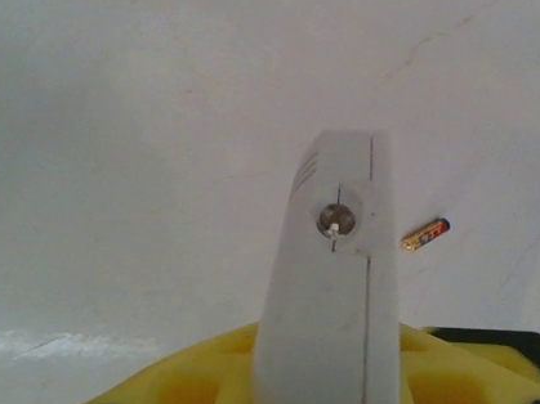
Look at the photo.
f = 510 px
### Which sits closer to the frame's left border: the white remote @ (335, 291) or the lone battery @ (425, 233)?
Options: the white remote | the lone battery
the white remote

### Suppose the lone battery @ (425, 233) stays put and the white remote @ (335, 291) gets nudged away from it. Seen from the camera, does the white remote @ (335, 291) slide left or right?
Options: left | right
left

